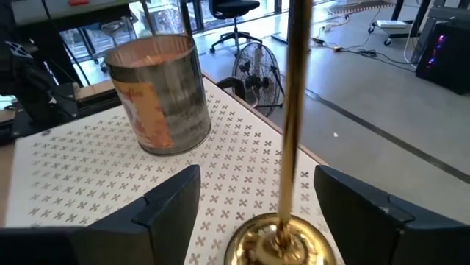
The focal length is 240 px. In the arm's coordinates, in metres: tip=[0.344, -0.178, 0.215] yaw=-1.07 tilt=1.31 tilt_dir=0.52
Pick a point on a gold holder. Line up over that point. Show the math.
Gold holder: pixel (276, 239)
Where the gripper would land: (265, 239)
Gap right in the picture: about 0.007 m
Gap up in the picture: about -0.002 m
Picture right, in the arm's axes = (cos(yaw), sin(yaw)) = (cos(-1.07), sin(-1.07)) = (0.480, -0.877)
Picture up, in the arm's axes = (-sin(yaw), cos(yaw)) = (0.877, 0.480)
Move = gap right * picture right + gap up * picture up = 0.007 * (0.480, -0.877) + (-0.002) * (0.877, 0.480) = (0.002, -0.007) m
Target = tip + move = (0.344, -0.178) + (0.002, -0.007) = (0.346, -0.185) m
Length of the move = sqrt(0.002^2 + (-0.007)^2) = 0.007 m
Lined up already (within 0.02 m)? 0.007 < 0.02, so yes
